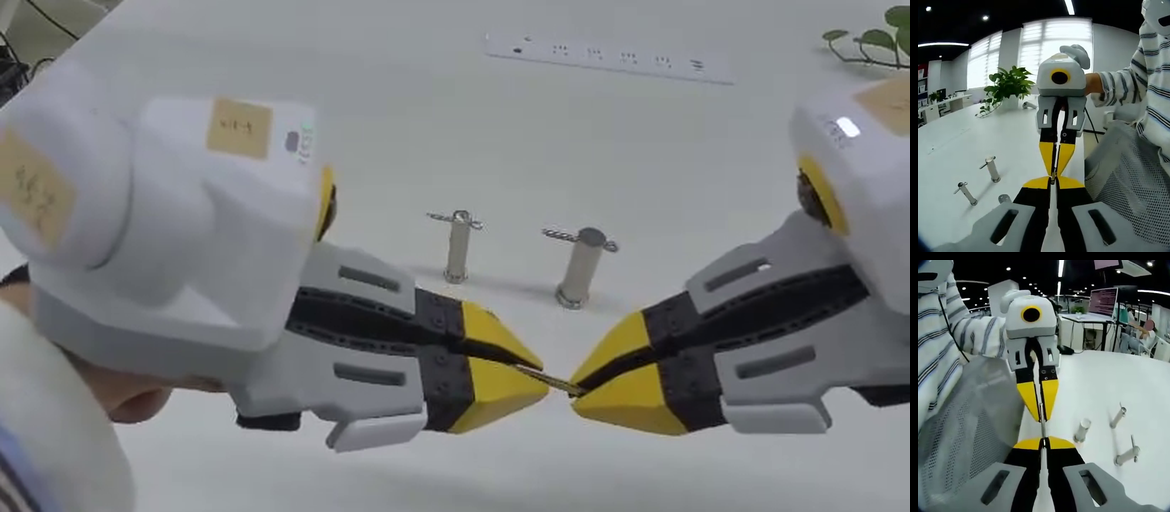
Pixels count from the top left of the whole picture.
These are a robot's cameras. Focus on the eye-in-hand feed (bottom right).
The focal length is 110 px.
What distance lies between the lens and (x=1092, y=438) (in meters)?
0.20

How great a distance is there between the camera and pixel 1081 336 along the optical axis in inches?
70.76

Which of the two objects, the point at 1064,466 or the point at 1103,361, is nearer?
the point at 1064,466

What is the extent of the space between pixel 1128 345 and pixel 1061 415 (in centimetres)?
203.6

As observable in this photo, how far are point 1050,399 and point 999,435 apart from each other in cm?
16.5

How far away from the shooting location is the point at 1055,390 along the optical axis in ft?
0.42

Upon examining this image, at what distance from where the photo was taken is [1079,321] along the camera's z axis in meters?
0.51

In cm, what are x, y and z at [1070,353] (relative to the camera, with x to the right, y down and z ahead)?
(12.8, -15.8, 51.1)

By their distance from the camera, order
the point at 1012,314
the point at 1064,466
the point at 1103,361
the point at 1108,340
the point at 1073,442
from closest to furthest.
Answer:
the point at 1064,466 → the point at 1012,314 → the point at 1073,442 → the point at 1103,361 → the point at 1108,340

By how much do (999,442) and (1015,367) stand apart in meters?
0.17

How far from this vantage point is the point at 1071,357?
0.49 metres

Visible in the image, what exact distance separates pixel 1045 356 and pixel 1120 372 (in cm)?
39.5

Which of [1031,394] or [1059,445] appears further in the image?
[1031,394]

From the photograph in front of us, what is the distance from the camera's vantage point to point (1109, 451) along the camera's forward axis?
0.17 meters

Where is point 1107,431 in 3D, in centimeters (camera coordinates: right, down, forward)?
(14.6, 10.2, 20.9)

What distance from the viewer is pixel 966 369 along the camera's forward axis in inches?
7.75

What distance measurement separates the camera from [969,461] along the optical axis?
0.419ft
